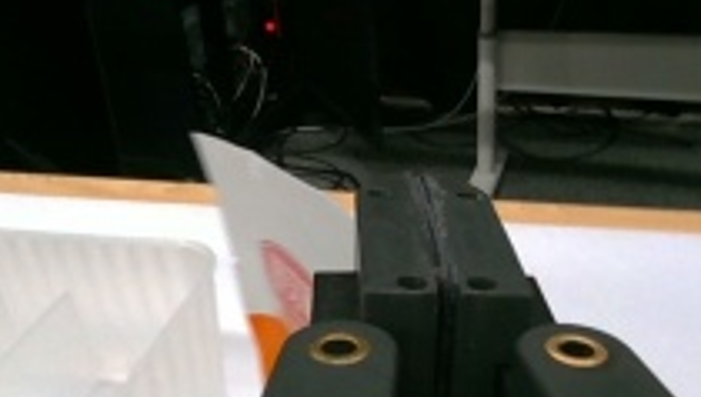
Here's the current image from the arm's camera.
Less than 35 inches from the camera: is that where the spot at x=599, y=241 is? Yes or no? Yes.
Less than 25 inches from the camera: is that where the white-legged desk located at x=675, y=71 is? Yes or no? No.
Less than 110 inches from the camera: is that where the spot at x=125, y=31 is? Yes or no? Yes.
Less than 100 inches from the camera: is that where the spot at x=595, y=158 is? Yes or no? Yes.
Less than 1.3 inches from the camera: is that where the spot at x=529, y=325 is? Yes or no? No.
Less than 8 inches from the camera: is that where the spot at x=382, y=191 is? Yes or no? Yes.
